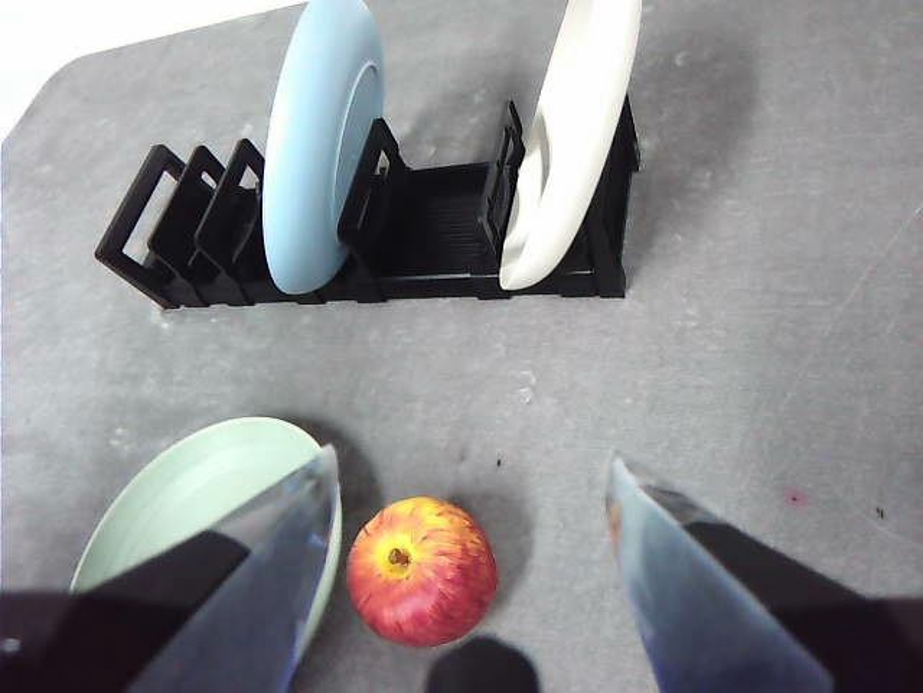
Is the rack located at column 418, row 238 on the gripper's line, within 30 mm? Return a boolean. -> False
move needed by the fingertips to reach the light blue plate located at column 323, row 137, gripper frame -> 80 mm left, then 49 mm up, then 256 mm forward
my fingertips and the apple: how far apart? -> 192 mm
whats the distance to the green plate located at column 182, row 498 from the gripper fingers -> 388 mm
Estimate how far the cream-white plate located at column 579, row 132 sits to the left or right of the gripper tips. -> 47 mm right
Advance the TCP 150 mm along its approach direction: would it remain short of the rack? Return a boolean. -> True
Along the gripper's pointing direction, how far is the fingertip plane from the cream-white plate located at column 579, row 132? -> 184 mm
